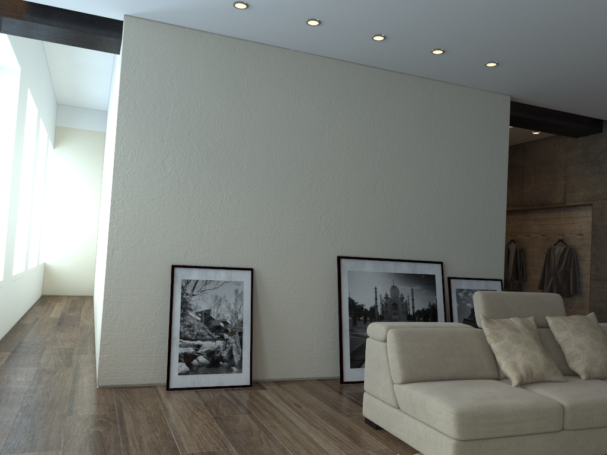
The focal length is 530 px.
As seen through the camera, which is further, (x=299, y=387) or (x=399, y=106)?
(x=399, y=106)

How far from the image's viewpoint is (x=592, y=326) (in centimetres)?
381

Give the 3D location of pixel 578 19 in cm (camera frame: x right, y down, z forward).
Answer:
(205, -155, 391)

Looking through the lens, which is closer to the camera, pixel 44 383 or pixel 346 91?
pixel 44 383

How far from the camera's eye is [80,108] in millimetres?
11044

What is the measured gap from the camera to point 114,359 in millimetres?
4171

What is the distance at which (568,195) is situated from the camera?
710 centimetres

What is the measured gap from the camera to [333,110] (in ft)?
16.2

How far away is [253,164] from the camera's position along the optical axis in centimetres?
465

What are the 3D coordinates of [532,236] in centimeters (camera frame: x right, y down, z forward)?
(338, 14, 776)

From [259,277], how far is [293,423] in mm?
1459

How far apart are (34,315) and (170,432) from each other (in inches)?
220

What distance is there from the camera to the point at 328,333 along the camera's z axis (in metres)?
4.88

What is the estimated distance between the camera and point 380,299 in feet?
16.4

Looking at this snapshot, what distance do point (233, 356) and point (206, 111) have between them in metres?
2.09

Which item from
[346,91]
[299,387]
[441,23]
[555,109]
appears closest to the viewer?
[441,23]

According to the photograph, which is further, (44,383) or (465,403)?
(44,383)

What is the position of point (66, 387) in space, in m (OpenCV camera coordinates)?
(-1.84, 1.24, 4.09)

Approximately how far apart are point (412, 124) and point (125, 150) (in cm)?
277

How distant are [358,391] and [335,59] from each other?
3.03 m

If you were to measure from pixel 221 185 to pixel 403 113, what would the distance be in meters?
2.00

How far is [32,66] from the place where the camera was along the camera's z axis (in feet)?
21.9

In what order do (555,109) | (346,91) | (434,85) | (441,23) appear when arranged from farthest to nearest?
1. (555,109)
2. (434,85)
3. (346,91)
4. (441,23)
